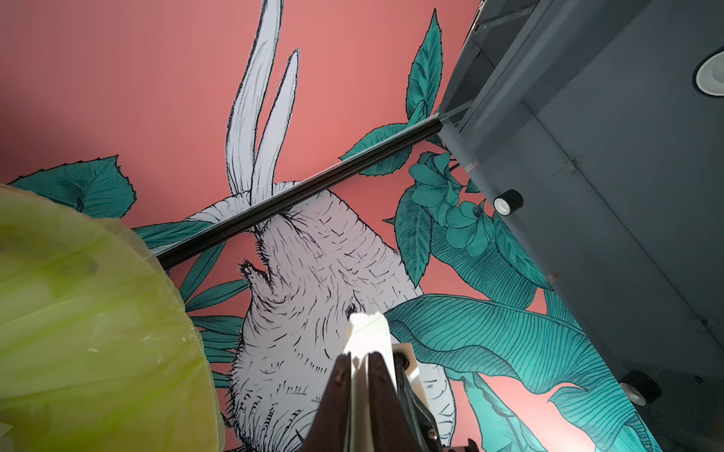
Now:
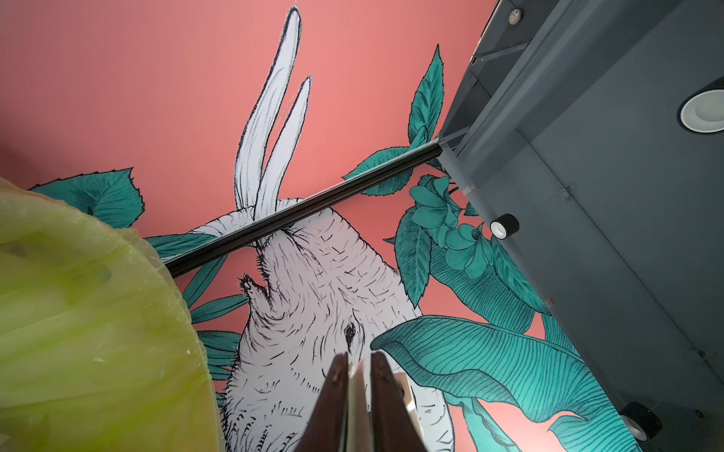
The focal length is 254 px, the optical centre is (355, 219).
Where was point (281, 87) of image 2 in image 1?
[267, 63]
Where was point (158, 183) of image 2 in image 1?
[147, 170]
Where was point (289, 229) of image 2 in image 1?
[286, 213]
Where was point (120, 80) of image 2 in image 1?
[91, 61]
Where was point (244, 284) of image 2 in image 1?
[245, 269]
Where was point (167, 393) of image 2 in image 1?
[165, 379]
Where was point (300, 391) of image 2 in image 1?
[304, 371]
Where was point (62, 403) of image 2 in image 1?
[62, 393]
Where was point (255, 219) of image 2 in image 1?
[251, 204]
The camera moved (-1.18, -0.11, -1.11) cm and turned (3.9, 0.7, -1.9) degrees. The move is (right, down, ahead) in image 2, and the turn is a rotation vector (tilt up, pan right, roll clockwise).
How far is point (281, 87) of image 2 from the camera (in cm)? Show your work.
In image 1: (267, 63)
Lens distortion: small, but non-square pixels can throw off triangulation
Depth by eye ≈ 38.9 cm
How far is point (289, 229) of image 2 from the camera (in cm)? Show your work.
In image 1: (286, 213)
Lens distortion: small
Without the rotation = (286, 213) rotated by (-3.9, -0.7, 1.9) degrees = (283, 228)
Parallax in x = 283 − 289 = -6 px, too small to triangulate
Depth by eye ≈ 68.6 cm
